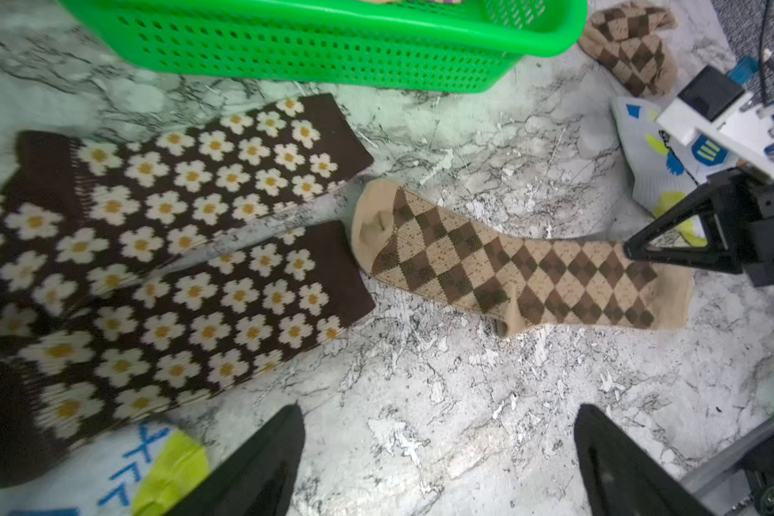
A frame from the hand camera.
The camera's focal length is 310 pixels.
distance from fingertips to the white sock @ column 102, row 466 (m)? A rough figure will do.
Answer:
About 0.18 metres from the white sock @ column 102, row 466.
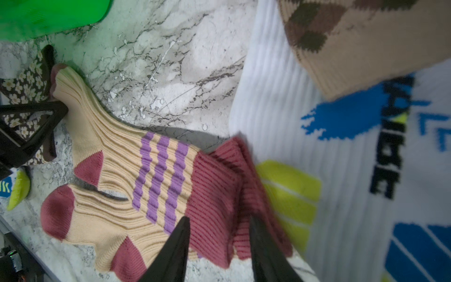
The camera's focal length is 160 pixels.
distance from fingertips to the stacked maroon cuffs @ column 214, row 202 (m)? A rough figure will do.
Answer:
About 0.02 metres from the stacked maroon cuffs @ column 214, row 202.
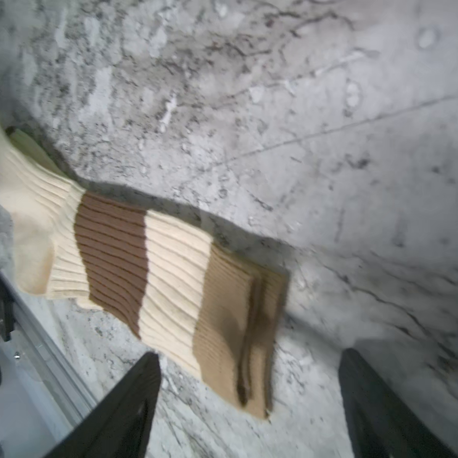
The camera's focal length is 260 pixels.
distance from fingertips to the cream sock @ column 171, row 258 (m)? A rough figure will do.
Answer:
About 0.06 metres from the cream sock @ column 171, row 258.
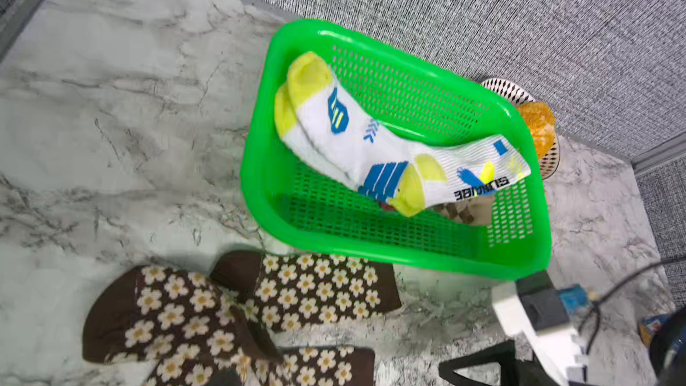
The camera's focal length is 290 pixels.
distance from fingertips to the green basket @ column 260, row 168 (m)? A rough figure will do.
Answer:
About 0.21 metres from the green basket @ column 260, row 168.
